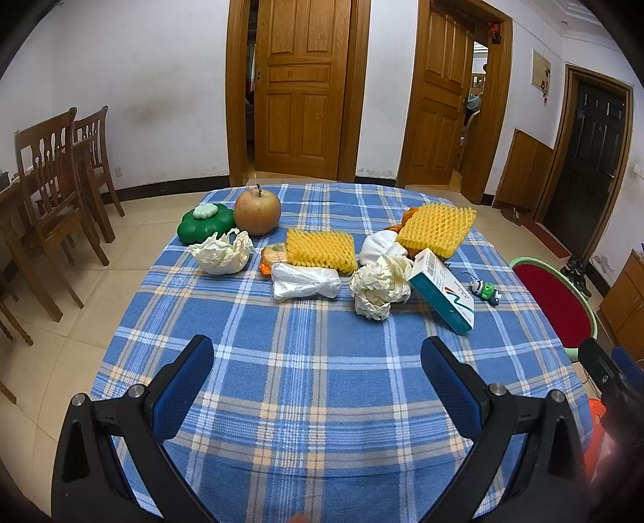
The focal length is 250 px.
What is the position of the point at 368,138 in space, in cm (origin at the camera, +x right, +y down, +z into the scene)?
(37.1, -95.4, 164.6)

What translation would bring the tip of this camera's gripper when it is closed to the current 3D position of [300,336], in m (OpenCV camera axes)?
(-0.016, 0.029, 0.088)

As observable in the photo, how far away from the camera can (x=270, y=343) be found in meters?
0.211

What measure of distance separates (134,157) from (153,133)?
0.973 ft

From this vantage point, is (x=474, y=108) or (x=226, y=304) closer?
(x=226, y=304)

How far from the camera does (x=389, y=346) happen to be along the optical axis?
214 mm

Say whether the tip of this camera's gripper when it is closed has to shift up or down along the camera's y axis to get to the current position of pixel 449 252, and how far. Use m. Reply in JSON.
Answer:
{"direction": "up", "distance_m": 0.049}

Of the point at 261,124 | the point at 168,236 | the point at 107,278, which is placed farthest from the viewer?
the point at 261,124

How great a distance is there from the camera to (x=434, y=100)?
5.470 ft

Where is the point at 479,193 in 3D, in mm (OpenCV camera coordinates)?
(1577, -717, 1988)

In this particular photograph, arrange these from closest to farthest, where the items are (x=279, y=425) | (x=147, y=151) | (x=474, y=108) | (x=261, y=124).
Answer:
(x=279, y=425), (x=147, y=151), (x=261, y=124), (x=474, y=108)

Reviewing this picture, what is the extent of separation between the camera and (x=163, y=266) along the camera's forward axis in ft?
0.919

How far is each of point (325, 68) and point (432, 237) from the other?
1.939 m

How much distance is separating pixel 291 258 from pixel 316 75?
1959 mm

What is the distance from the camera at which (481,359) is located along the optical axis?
0.199 m

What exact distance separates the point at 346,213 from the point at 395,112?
1600 mm

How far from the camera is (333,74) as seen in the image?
1.488 m

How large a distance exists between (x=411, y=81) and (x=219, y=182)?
1682 millimetres

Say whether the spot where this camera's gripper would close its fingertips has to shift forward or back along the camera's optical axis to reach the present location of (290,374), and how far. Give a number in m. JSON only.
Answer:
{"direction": "forward", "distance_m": 0.058}

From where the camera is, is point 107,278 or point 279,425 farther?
point 107,278

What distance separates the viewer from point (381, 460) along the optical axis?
133 millimetres

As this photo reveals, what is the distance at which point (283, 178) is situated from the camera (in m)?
2.056

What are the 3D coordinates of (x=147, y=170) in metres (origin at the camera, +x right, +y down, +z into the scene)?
(-1.456, -0.811, 1.609)

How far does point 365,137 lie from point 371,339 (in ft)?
5.842

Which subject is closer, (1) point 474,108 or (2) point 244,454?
(2) point 244,454

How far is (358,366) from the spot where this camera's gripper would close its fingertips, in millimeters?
91

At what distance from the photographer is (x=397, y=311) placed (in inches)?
9.76
